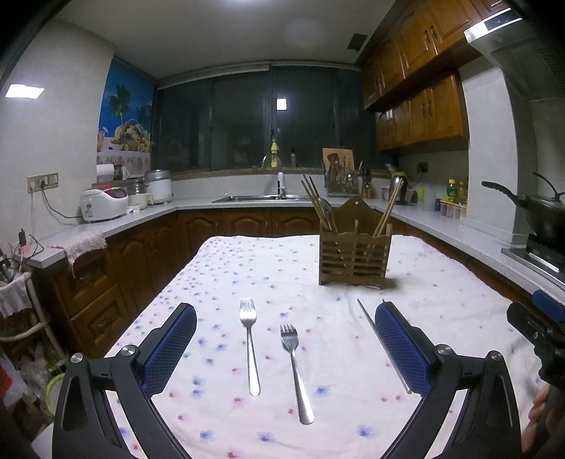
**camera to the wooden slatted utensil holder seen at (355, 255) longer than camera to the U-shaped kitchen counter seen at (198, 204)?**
Nope.

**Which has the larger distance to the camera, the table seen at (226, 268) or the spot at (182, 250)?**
spot at (182, 250)

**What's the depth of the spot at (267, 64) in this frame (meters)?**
1.702

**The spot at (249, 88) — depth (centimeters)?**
183.8

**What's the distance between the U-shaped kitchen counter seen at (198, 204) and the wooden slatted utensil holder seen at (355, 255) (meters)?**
1.355

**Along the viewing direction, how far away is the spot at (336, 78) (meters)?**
1.776

